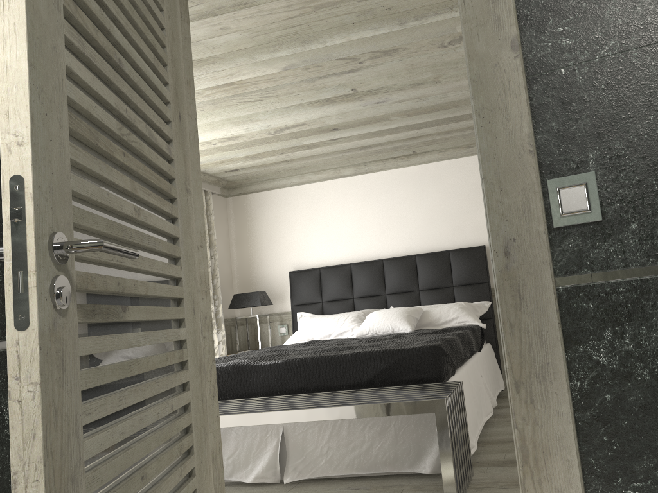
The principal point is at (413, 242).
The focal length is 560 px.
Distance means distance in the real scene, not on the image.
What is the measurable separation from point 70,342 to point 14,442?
0.19 m

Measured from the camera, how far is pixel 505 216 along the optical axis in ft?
4.98

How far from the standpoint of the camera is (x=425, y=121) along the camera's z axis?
543 centimetres

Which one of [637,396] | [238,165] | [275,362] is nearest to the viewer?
[637,396]

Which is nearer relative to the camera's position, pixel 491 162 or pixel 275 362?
pixel 491 162

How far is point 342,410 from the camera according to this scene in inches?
117

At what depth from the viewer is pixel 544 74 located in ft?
4.97

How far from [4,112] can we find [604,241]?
1.30m

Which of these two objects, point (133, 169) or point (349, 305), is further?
point (349, 305)

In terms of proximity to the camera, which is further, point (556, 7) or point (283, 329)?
point (283, 329)

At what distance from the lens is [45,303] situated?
982 millimetres

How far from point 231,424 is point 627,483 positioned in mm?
2364

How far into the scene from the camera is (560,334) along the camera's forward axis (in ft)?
4.74

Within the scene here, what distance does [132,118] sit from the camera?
1505 millimetres

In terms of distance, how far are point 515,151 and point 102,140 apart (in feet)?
3.34

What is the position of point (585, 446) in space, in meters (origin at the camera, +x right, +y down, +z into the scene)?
(0.44, 0.52, 1.42)

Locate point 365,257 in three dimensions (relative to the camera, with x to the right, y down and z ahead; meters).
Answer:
(-0.58, 0.19, 6.75)

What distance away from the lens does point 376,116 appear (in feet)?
16.8

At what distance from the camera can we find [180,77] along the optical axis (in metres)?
2.04

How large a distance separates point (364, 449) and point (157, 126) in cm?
250

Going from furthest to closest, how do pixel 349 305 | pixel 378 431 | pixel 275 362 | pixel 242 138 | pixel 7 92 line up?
pixel 349 305 > pixel 242 138 > pixel 275 362 > pixel 378 431 > pixel 7 92

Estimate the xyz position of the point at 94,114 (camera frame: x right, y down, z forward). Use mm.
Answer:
(-717, -288, 1265)

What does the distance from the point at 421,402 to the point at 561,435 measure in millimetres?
1533
